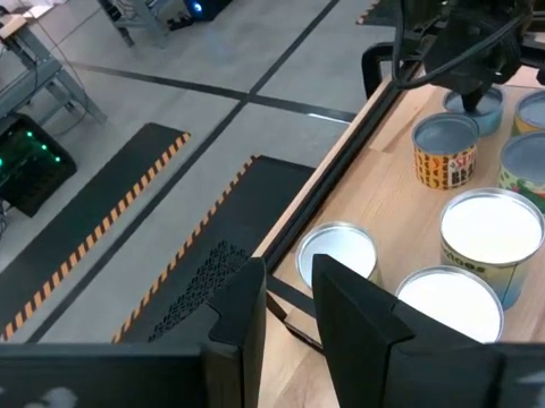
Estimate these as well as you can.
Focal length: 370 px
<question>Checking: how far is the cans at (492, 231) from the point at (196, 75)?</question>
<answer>Close to 268.8 cm.</answer>
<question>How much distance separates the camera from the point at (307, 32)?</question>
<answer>Looks like 251.3 cm.</answer>
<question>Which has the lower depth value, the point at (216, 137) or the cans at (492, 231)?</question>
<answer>The cans at (492, 231), by the look of it.</answer>
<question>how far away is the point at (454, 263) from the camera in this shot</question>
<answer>The depth is 28.9 cm.</answer>
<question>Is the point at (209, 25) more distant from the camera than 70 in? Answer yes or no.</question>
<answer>Yes.</answer>
